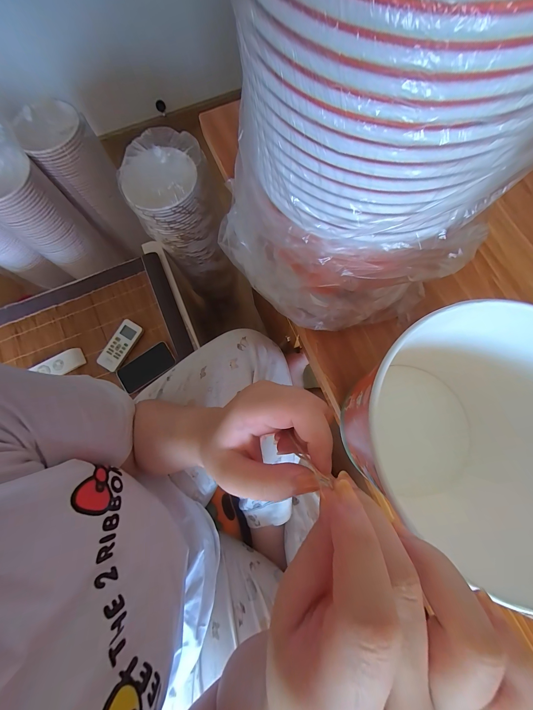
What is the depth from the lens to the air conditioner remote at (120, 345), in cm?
64.2
